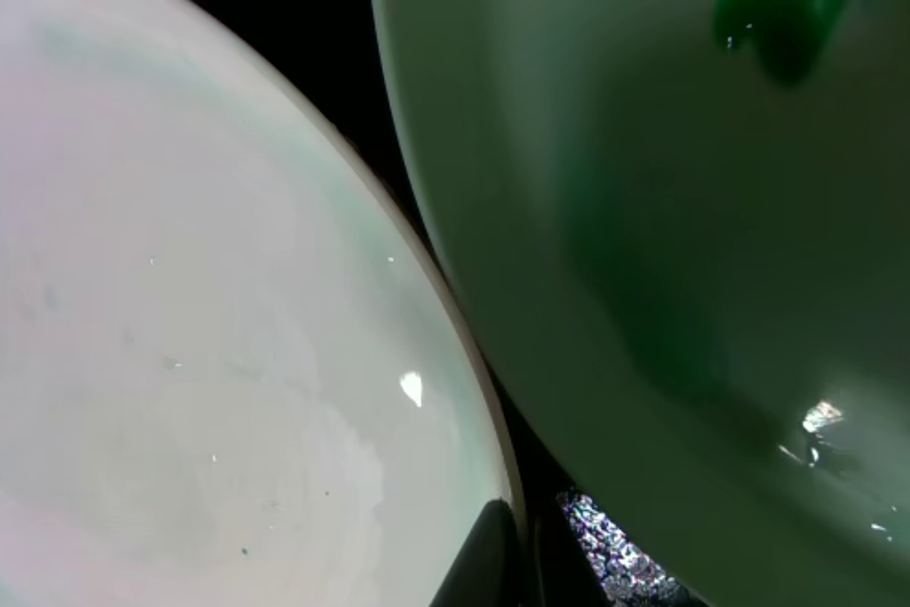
Which direction, right or left, takes the gripper farther from the white plate @ 204,332?
(A) right (B) left
Answer: (A) right
Would the shaded green plate @ 811,274 need to move right or left in this photo to end up aligned with the gripper?
(A) right (B) left
Answer: (B) left
fingertips short of the white plate @ 204,332 after moving the gripper 5 centimeters forward?
(A) No (B) Yes
Answer: (A) No
